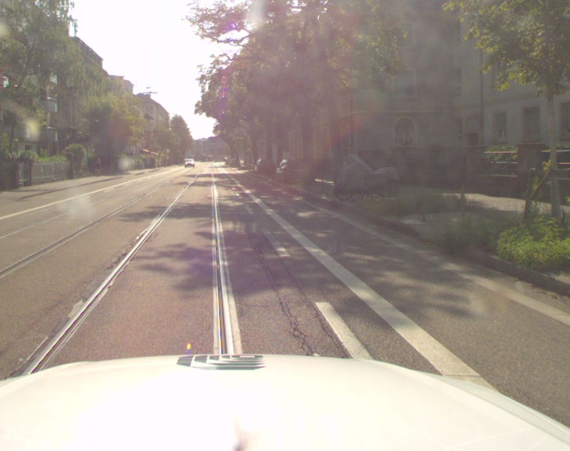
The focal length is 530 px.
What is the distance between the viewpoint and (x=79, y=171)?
42188mm

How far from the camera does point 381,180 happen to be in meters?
16.9

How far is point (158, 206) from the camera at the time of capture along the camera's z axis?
16819mm

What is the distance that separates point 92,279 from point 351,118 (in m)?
29.3

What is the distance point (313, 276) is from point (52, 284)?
3.28 m

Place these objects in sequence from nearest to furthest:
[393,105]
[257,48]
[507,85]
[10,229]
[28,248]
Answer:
[28,248] < [507,85] < [10,229] < [257,48] < [393,105]

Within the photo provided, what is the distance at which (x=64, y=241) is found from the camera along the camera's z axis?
9.80 meters

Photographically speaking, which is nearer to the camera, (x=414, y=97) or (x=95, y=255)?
(x=95, y=255)

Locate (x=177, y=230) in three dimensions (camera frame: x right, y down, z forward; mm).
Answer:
(-2344, 98, 11087)

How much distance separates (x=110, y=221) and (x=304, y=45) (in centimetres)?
1658

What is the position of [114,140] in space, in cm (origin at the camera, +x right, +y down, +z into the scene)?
(-1912, -921, 5594)

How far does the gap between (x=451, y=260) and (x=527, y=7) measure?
3649 mm

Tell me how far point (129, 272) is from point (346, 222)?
23.0 ft

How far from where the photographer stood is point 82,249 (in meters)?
8.59

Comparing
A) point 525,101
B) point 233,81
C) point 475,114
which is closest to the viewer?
point 525,101

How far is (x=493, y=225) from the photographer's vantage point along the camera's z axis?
9.12m

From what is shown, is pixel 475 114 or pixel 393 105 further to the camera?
pixel 393 105

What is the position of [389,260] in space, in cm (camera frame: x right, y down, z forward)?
(146, 47, 820)

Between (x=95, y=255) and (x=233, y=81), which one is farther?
(x=233, y=81)

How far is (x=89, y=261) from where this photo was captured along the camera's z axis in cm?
771

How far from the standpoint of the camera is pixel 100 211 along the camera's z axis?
1515 cm

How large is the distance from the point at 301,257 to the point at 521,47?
5.17 m

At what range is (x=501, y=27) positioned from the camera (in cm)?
817
